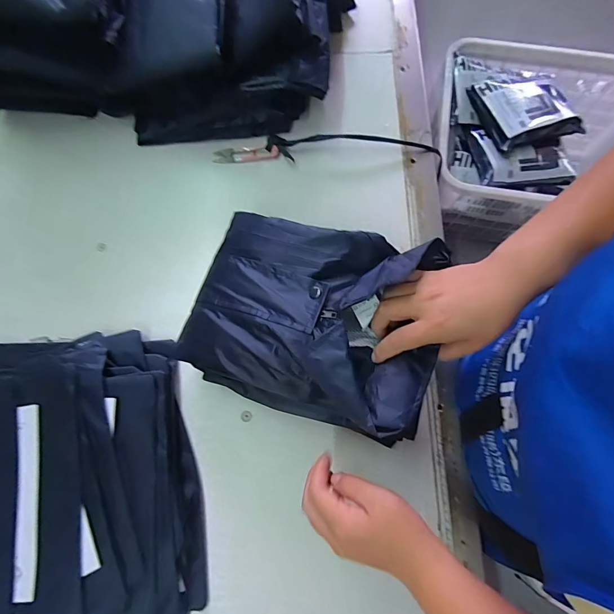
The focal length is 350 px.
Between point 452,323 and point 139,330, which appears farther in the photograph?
point 139,330

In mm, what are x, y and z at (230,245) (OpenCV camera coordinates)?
(-95, -77, 429)

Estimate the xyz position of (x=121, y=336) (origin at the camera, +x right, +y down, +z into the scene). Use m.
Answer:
(-0.247, 0.039, 0.461)

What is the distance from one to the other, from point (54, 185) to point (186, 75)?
10.87 inches

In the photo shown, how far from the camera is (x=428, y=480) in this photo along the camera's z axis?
433mm

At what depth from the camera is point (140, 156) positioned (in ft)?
1.787

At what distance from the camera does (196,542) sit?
1.358 ft

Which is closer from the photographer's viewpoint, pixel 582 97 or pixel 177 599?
pixel 177 599

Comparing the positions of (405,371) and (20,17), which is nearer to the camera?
(405,371)

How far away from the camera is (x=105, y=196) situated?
547 mm

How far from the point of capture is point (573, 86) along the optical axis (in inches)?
52.60

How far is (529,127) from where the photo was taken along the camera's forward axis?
3.584 ft

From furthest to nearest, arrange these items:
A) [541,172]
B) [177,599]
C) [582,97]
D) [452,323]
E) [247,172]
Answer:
[582,97] → [541,172] → [247,172] → [177,599] → [452,323]

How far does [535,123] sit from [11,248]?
4.585 feet

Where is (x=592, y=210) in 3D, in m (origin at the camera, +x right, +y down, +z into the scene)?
(0.238, -0.081, 0.289)

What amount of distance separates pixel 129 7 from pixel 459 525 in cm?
83.9

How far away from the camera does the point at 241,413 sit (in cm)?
45.5

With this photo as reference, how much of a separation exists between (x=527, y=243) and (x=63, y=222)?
2.078 feet

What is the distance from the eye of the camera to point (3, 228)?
54.0 centimetres

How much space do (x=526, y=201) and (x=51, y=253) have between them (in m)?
1.279

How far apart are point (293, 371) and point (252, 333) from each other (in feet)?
0.205

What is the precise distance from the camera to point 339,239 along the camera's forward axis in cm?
39.3

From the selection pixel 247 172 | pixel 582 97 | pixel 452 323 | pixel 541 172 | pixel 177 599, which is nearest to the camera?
pixel 452 323
